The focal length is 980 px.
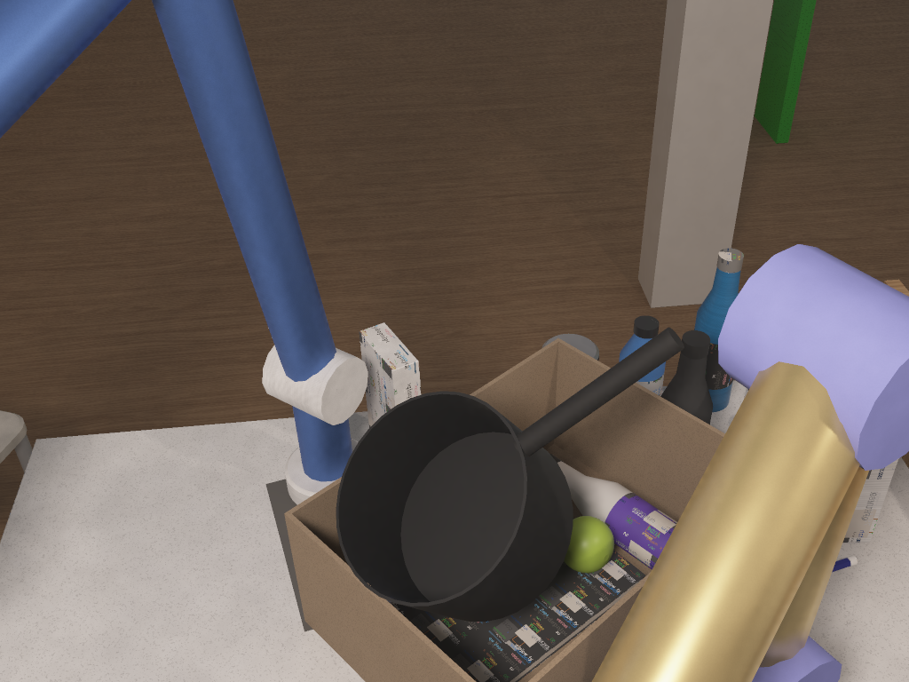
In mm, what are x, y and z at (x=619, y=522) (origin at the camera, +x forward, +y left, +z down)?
(1096, -184, 203)

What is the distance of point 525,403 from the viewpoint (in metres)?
1.18

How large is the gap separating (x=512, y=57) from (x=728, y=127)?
6.601 ft

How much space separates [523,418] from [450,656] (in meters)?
0.31

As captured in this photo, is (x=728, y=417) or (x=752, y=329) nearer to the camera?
(x=752, y=329)

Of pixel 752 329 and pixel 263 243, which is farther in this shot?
pixel 263 243

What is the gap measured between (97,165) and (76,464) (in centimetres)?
257.5

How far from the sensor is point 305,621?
1.06m

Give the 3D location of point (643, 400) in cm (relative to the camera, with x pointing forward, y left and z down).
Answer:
(110.1, -21.2, 6.6)

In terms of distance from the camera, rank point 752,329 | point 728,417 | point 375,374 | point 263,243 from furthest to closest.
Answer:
1. point 728,417
2. point 375,374
3. point 263,243
4. point 752,329

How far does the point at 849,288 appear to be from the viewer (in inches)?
24.32

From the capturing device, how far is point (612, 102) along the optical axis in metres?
3.89

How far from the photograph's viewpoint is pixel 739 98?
2410 mm

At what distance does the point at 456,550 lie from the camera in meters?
0.98

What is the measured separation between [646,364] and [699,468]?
1.021ft

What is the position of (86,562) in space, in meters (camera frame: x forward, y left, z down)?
(1.139, 0.428, 0.257)

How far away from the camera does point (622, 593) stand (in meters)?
1.06

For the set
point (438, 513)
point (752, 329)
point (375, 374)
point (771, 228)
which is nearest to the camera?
point (752, 329)

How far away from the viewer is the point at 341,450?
116.3 cm

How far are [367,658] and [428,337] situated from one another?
176.2 cm

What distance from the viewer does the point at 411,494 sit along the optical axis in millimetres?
1035

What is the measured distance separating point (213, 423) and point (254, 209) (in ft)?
5.32

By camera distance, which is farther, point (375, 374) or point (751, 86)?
point (751, 86)
